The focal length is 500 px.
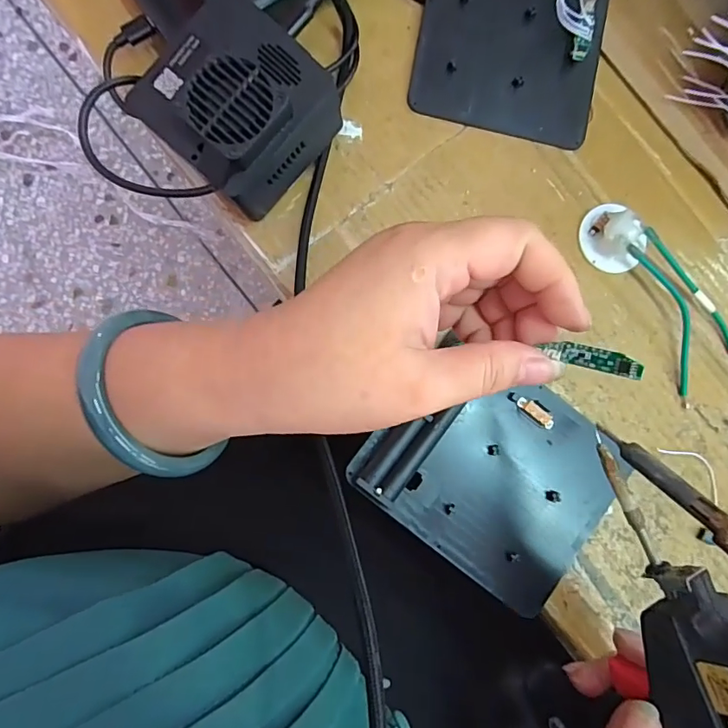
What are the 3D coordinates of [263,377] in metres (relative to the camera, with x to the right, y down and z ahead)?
(-0.033, 0.004, 0.168)

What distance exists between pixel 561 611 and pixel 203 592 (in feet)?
0.669

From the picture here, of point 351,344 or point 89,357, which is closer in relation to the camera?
point 351,344

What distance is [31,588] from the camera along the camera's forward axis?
14.7 centimetres

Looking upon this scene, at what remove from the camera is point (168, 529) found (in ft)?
1.167

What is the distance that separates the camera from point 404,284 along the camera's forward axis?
0.530 feet

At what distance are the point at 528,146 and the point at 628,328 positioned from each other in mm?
127

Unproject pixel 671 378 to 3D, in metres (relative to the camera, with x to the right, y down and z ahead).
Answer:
(0.190, 0.009, 0.295)

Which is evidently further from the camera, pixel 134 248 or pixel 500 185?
pixel 134 248

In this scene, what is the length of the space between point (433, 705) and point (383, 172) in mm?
316

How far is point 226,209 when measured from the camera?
28.2 cm

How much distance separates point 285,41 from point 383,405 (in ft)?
0.621

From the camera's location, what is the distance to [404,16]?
29.7 cm

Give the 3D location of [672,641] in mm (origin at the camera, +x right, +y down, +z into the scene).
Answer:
(117, 104, 181)

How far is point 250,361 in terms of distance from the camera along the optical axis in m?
0.171

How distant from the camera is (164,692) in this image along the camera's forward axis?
0.152 metres

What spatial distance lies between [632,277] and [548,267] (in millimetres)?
160

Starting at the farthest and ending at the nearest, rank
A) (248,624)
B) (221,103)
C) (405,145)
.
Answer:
1. (405,145)
2. (221,103)
3. (248,624)

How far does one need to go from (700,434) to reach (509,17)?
0.279m

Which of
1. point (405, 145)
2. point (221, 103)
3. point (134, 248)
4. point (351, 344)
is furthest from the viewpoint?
point (134, 248)

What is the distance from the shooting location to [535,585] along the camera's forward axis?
27.5 centimetres

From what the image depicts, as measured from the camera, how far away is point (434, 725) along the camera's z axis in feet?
0.946

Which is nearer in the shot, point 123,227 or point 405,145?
point 405,145
